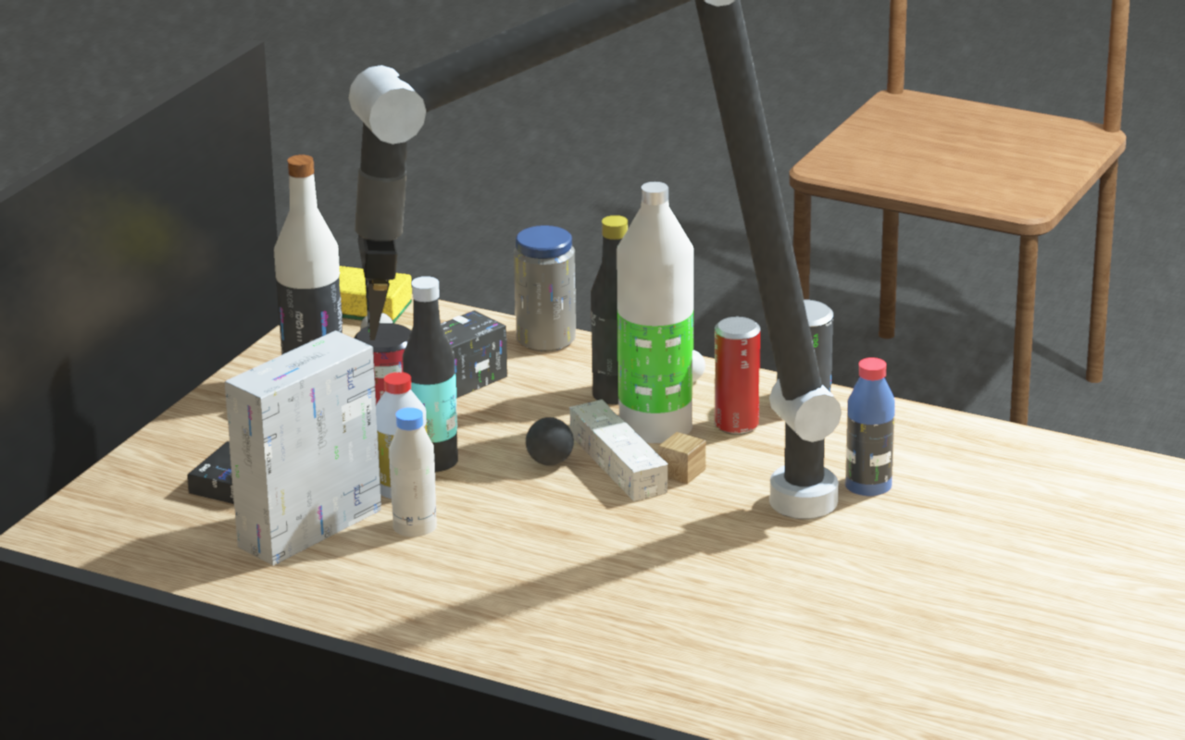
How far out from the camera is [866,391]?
11.114 ft

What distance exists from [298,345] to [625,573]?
22.75 inches

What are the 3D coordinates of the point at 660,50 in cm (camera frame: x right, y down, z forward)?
(14.7, -69.2, 650.5)

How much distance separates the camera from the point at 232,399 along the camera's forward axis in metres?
3.259

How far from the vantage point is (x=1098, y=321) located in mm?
5050

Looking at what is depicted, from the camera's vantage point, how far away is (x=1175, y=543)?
3334 mm

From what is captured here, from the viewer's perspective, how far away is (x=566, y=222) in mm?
5716

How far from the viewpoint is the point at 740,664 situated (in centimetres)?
312.8

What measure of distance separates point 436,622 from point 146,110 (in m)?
0.837

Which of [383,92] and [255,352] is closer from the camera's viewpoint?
[383,92]

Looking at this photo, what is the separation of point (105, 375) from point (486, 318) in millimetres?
474

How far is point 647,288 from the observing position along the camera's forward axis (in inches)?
136.36

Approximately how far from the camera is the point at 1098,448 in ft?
11.583

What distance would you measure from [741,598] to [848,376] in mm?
1929

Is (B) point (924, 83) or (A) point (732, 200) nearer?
(A) point (732, 200)

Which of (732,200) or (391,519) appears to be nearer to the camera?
(391,519)

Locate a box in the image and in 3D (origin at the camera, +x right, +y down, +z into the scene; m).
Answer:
[304, 447], at (-0.316, 0.085, 3.295)

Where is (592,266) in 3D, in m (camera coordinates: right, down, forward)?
(-0.001, -0.190, 5.540)
